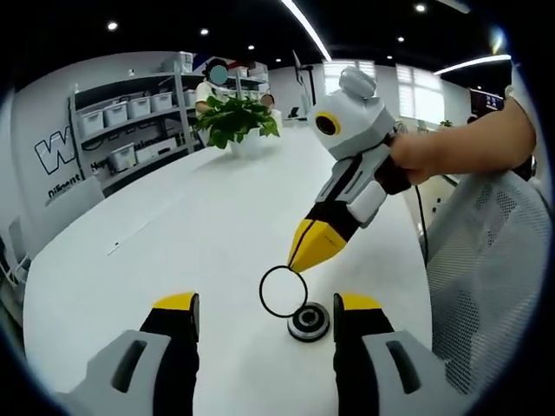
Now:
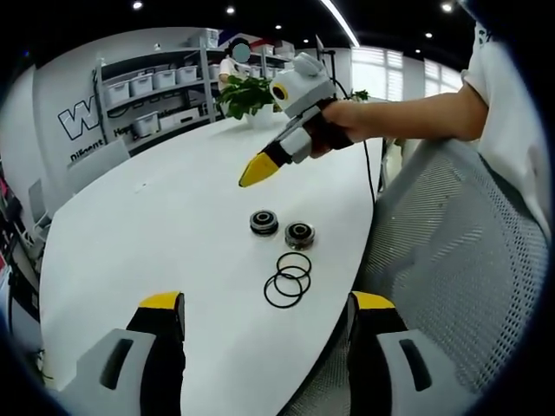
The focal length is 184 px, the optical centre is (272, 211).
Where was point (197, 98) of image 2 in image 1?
[174, 127]
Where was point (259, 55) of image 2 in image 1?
[234, 78]
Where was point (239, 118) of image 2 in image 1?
[223, 146]
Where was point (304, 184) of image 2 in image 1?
hidden
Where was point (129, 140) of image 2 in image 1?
[106, 175]
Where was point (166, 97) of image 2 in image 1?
[142, 127]
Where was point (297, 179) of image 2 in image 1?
hidden
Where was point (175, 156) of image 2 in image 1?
[152, 199]
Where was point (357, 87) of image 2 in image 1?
hidden
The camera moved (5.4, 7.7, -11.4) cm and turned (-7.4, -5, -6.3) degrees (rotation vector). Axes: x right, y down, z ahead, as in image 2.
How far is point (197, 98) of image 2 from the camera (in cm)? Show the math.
In image 1: (174, 127)
Lens distortion: too large to triangulate
Estimated depth ≈ 239.5 cm
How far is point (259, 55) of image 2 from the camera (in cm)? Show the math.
In image 1: (234, 78)
Lens distortion: too large to triangulate
Estimated depth ≈ 265.7 cm
